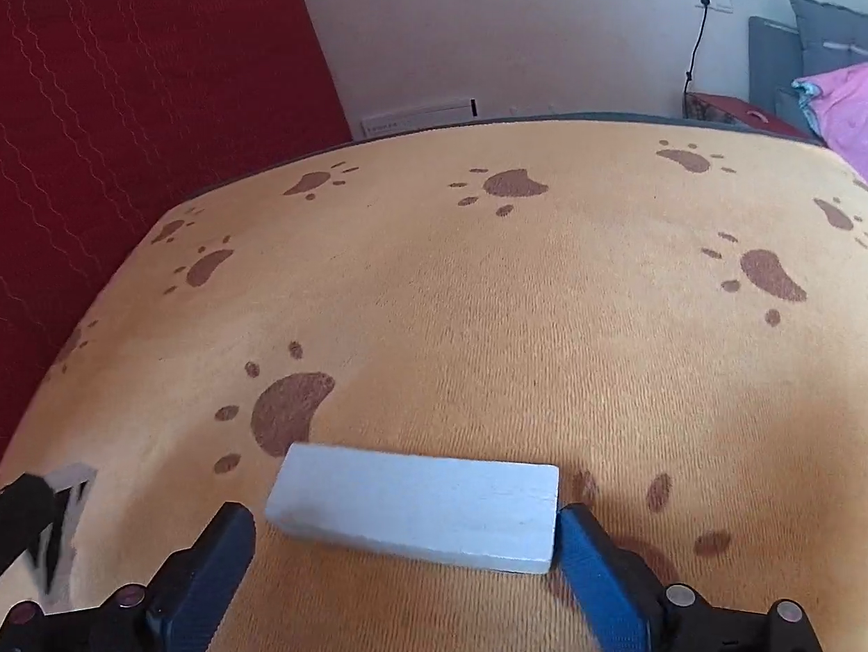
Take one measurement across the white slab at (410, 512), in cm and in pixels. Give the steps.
True span ≈ 3.1 cm
Edge pixels: (407, 556), (415, 455)
Apparent span = √((415 − 407)² + (556 − 455)²) = 101 px
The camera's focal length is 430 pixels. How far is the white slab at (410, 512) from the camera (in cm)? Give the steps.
Distance = focal length × true span / apparent span = 430 × 3.1 / 101 = 13.2 cm
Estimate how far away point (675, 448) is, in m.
0.126
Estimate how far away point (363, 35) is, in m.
1.047
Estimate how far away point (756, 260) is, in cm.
16.5
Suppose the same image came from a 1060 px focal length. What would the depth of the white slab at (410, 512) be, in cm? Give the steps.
Distance = focal length × true span / apparent span = 1060 × 3.1 / 101 = 32.5 cm
